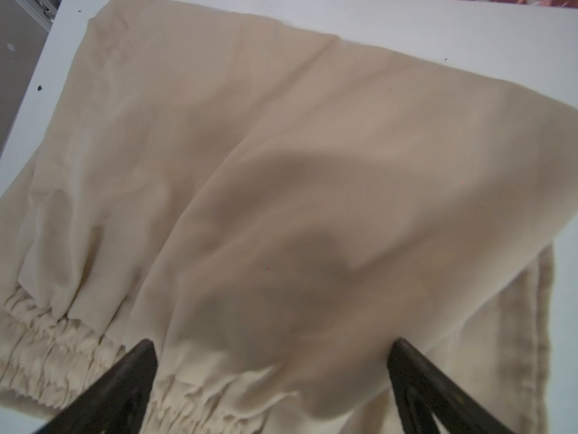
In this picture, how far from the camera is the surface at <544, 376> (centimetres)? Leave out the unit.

15.3

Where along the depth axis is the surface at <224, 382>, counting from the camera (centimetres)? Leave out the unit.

12.9

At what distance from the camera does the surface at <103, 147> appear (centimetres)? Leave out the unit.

14.3

